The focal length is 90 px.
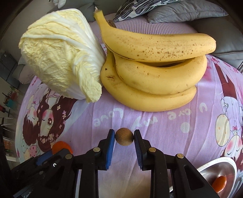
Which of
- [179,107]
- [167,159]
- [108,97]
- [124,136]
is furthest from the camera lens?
[108,97]

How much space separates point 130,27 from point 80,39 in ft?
1.00

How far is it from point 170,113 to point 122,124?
0.270ft

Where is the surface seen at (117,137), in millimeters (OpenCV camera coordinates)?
(-8, 40, 118)

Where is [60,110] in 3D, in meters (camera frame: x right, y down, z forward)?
(-0.152, 0.009, 0.189)

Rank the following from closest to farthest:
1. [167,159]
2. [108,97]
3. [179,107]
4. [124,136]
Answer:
[167,159], [124,136], [179,107], [108,97]

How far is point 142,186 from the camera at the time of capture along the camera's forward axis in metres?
0.11

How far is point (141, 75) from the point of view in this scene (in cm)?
10.5

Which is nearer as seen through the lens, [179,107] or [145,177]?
[145,177]

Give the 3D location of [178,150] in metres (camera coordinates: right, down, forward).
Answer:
(0.085, 0.066, 0.115)

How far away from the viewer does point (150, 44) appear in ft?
0.26

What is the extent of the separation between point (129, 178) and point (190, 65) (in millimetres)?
191

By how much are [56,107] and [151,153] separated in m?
0.24

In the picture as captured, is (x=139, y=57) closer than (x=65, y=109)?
Yes

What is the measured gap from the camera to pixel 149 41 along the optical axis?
7.8 centimetres

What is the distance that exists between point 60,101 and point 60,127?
6.8 centimetres

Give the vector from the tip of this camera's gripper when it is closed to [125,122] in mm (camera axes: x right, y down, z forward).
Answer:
(3, -11, 22)

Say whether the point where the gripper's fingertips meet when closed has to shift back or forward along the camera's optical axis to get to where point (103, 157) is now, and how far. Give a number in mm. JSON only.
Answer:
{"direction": "back", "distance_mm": 58}

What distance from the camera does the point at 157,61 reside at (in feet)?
0.31

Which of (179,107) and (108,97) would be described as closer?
(179,107)

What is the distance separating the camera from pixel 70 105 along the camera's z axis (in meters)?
0.19

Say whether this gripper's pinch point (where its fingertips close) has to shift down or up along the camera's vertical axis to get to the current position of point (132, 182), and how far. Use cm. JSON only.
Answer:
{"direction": "down", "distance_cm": 8.3}

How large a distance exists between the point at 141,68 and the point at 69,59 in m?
0.08

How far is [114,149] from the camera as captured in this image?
13.9 cm

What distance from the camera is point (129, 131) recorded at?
0.12 m

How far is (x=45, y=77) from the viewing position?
0.08m

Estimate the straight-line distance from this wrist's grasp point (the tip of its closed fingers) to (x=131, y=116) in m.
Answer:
0.03
